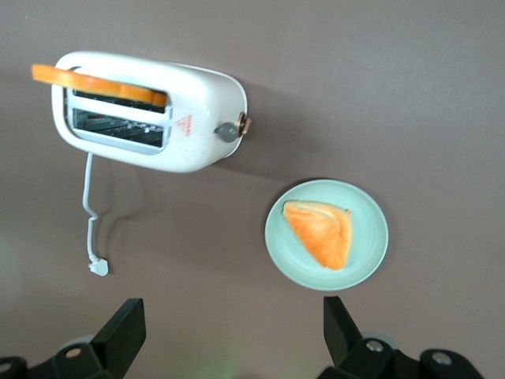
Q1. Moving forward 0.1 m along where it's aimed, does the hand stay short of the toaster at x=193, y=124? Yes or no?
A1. Yes

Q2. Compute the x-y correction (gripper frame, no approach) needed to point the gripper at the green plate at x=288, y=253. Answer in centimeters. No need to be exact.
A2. 7 cm right / 11 cm down

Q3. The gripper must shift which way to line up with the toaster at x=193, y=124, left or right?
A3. Left

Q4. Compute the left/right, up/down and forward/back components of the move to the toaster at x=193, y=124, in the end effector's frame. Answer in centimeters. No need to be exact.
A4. 6 cm left / 10 cm up / 21 cm forward

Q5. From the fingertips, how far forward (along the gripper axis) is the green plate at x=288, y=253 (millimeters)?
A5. 378 mm

